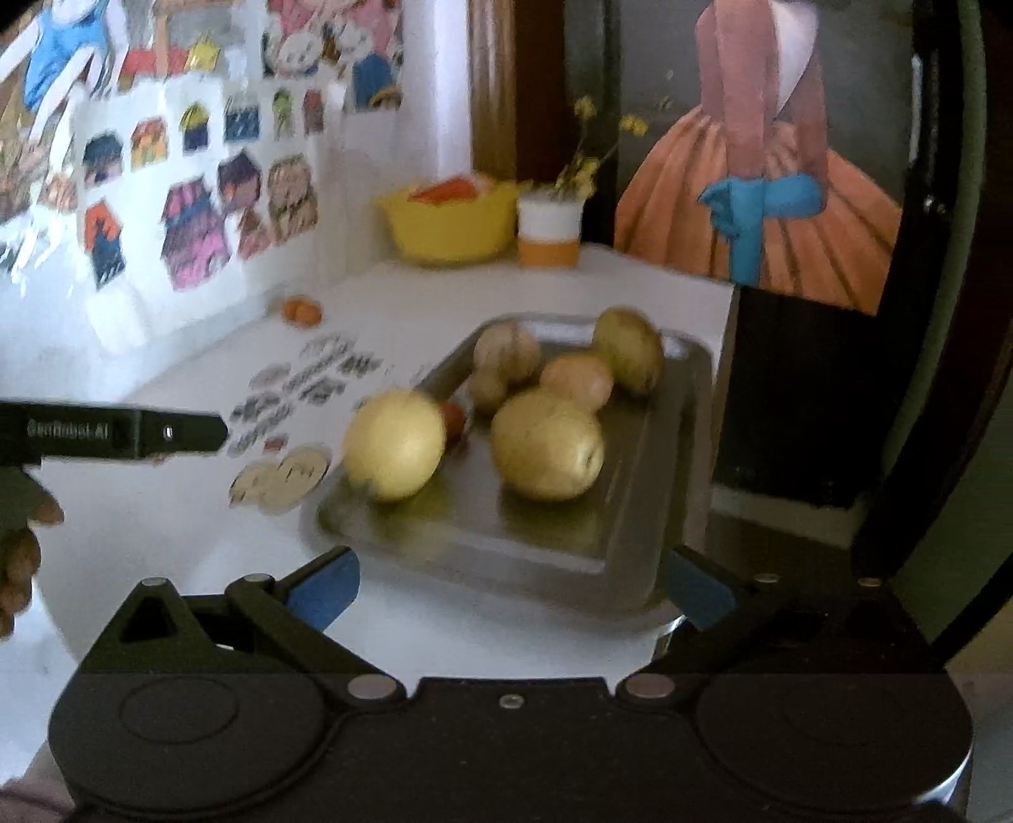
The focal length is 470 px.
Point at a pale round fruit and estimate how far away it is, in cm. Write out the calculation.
Location: (396, 438)
Edges: (365, 489), (425, 396)
Size in the image = √((425 − 365)² + (489 − 396)²) = 111 px
Actual size ≈ 6.0 cm
Depth = focal length × actual size ÷ size in the image = 470 × 6.0 ÷ 111 = 25.4 cm
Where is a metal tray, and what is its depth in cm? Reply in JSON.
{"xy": [589, 552], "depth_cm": 22.6}
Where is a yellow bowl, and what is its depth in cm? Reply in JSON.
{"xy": [459, 232], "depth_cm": 55.7}
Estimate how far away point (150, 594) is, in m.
0.067
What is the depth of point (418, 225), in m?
0.549
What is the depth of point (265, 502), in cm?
26.1
